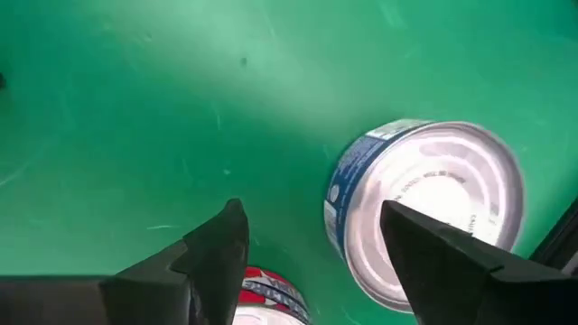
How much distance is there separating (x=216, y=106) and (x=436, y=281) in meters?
0.104

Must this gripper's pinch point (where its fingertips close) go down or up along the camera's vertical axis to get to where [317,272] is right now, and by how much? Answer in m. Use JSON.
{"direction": "down", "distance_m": 0.038}

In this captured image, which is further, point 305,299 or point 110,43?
point 305,299

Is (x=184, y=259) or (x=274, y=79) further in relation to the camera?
(x=274, y=79)

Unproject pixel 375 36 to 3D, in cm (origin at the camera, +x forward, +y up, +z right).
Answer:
(13.4, 5.8, 3.8)

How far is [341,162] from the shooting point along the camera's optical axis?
14.0 cm

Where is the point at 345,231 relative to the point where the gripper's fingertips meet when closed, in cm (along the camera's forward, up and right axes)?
(0.9, -0.8, 1.1)

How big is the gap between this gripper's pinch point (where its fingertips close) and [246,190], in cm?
4.4

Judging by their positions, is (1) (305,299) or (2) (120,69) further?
(1) (305,299)

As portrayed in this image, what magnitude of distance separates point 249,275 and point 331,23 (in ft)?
0.393

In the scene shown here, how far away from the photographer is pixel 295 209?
0.476ft

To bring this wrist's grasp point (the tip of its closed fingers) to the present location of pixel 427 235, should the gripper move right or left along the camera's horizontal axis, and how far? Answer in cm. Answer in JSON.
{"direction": "right", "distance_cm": 2.7}

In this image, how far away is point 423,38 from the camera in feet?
0.454

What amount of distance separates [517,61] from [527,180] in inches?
2.60

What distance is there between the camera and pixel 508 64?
0.150 meters

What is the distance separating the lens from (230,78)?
0.127 metres

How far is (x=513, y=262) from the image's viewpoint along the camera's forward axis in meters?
0.063

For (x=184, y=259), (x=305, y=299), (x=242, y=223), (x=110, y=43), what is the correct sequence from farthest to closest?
(x=305, y=299) > (x=110, y=43) > (x=242, y=223) > (x=184, y=259)

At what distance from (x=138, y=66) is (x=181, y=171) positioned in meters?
0.046

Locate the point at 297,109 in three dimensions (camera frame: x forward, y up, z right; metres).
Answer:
(0.135, 0.025, 0.003)

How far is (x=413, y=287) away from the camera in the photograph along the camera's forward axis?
89mm

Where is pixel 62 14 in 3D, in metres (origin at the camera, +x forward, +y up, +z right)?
(0.111, 0.057, -0.087)

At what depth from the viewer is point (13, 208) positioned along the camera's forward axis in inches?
4.79

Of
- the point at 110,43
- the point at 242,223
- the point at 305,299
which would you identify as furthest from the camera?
the point at 305,299

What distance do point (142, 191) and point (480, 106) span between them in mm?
170

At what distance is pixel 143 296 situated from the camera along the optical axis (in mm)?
46

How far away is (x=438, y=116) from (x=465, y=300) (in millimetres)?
105
